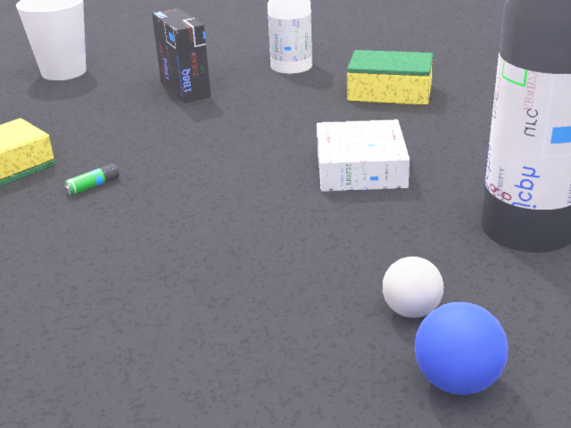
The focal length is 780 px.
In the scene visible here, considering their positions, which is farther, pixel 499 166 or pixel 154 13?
pixel 154 13

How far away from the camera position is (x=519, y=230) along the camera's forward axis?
61.4 cm

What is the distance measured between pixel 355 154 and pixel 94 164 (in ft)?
0.862

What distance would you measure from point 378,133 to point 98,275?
0.296 meters

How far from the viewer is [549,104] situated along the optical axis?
0.554 meters

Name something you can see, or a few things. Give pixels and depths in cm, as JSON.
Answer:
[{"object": "box", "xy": [182, 54], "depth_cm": 87.2}, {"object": "cup", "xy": [55, 36], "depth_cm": 94.0}, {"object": "ball", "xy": [412, 287], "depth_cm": 53.2}]

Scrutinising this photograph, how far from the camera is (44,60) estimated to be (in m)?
0.962

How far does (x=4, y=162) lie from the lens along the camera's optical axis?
29.22 inches

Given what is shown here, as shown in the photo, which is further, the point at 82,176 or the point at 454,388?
the point at 82,176

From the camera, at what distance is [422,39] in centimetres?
105.2

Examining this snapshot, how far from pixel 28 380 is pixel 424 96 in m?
0.528

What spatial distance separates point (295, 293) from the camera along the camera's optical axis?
0.588 meters

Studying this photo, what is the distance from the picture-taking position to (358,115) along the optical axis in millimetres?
854

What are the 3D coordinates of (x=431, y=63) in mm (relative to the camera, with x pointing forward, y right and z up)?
(868, 162, 167)

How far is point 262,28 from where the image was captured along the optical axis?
1.115 meters

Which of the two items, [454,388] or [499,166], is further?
[499,166]

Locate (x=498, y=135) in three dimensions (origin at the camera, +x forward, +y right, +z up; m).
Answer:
(0.596, 0.162, 0.059)

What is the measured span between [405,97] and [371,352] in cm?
41.3
